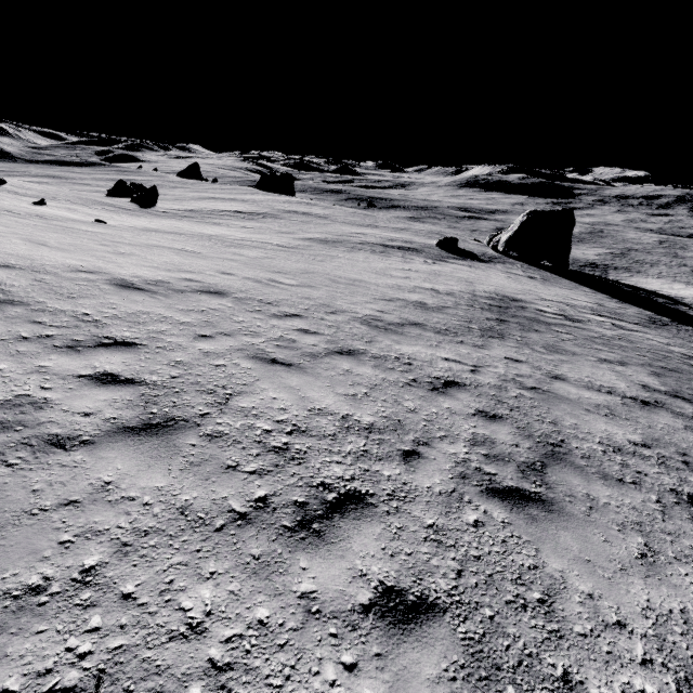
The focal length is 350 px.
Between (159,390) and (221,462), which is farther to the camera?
(159,390)

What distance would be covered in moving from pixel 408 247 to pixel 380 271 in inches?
590

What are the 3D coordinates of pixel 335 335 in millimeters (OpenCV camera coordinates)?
(-268, -268, 8172)

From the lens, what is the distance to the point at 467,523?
12.5 feet

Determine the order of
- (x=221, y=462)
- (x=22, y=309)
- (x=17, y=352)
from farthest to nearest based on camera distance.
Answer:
(x=22, y=309)
(x=17, y=352)
(x=221, y=462)

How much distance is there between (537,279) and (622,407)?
23969 millimetres

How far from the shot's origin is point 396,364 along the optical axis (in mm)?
7406

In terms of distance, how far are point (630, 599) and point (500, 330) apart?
9.86 m

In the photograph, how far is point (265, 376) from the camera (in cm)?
552

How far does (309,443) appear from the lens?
4301 mm

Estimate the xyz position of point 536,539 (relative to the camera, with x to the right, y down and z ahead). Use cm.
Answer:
(214, 218, 390)

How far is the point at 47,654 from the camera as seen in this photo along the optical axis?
1964 mm

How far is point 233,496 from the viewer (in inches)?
129

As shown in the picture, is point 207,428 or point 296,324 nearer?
point 207,428

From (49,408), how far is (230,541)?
8.20 ft

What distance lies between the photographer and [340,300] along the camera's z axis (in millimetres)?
11594

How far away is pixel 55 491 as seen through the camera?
9.27 ft

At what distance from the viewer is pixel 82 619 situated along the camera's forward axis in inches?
84.6

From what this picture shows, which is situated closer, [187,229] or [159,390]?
[159,390]

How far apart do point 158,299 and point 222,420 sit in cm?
455

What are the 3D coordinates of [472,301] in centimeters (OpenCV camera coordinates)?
(587, -209, 1612)

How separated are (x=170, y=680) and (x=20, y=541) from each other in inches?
56.7

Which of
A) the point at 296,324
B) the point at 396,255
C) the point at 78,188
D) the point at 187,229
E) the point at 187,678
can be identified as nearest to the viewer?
the point at 187,678
